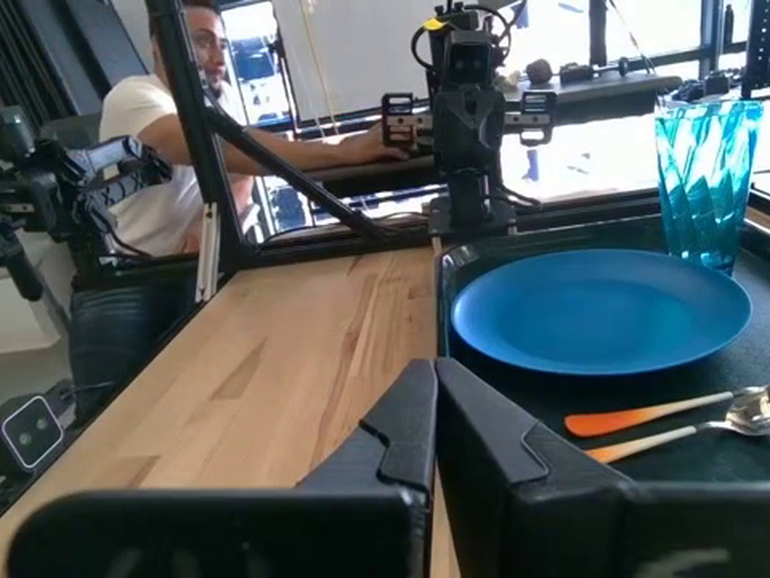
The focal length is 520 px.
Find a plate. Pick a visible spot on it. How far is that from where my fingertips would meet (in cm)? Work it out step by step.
Where the fingertips would meet: at (436, 381), depth ≈ 10.9 cm
Plate: at (576, 312), depth ≈ 49.2 cm
Forward = object depth − fingertip depth = 49.2 − 10.9 = 38.3 cm
Right of the fingertips ≈ 16.9 cm
Down from the fingertips ≈ 0.1 cm
Total distance = √(forward² + right² + down²) = √(38.3² + 16.9² + 0.1²) = 41.9 cm
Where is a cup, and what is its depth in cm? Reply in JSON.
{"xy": [705, 130], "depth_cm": 49.2}
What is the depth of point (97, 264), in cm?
83.5
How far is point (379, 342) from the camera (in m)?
0.510
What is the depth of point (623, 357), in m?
0.411
